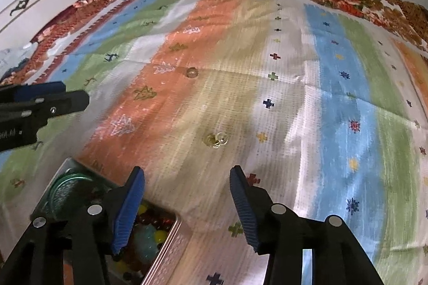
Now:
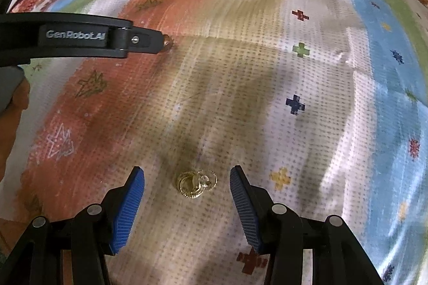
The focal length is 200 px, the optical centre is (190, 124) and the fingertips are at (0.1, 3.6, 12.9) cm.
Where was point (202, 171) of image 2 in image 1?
[219, 134]
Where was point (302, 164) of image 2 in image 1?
[273, 131]
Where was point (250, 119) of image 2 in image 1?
[244, 110]
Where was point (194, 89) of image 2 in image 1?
[212, 97]
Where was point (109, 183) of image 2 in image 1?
[164, 143]
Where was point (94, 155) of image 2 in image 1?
[152, 130]
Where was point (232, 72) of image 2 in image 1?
[234, 89]
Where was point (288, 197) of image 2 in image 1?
[267, 147]
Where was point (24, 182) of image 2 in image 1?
[86, 151]
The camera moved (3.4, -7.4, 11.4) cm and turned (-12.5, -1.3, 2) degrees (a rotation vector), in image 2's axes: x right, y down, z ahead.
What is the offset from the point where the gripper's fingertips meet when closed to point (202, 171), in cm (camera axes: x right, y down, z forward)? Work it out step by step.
In image 1: (219, 134)
Lens distortion: small
Corrected for the turn = (219, 134) rotated by (12.5, 1.3, -2) degrees = (224, 89)
Shift in y = 89 - 171 = -82 px
Pixels from centre = 89 - 124 = -35 px
Depth = (focal length × move down - pixels from centre × move ahead) / shift = (200 × (-7.4) - (-35) × 11.4) / (-82) = (-1480 - (-399)) / (-82) = -1081 / (-82) = 13.2 cm
Right of the camera = (x - centre x) × depth / focal length = (202 - 190) × 13.2 / 200 = 0.8 cm
Down from the camera = (y - centre y) × depth / focal length = (171 - 124) × 13.2 / 200 = 3.1 cm
From the fingertips = (right, down, depth) - fingertips = (0.8, 3.1, 13.2) - (0.1, 3.6, 12.9) = (0.7, -0.5, 0.3) cm
Between the fingers? yes
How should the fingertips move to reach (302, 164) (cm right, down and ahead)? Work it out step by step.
In image 1: (273, 131)
Lens distortion: large, but it has little effect on this depth
Corrected for the turn = (273, 131) rotated by (12.5, 1.3, -2) degrees = (279, 84)
Shift in y = 84 - 164 = -80 px
Pixels from centre = 84 - 124 = -40 px
Depth = (focal length × move down - pixels from centre × move ahead) / shift = (200 × (-7.4) - (-40) × 11.4) / (-80) = (-1480 - (-456)) / (-80) = -1024 / (-80) = 12.8 cm
Right of the camera ≈ 8.3 cm
Down from the camera ≈ 2.9 cm
From the fingertips = (right, down, depth) - fingertips = (8.3, 2.9, 12.8) - (0.1, 3.6, 12.9) = (8.2, -0.7, -0.1) cm
Between the fingers? no
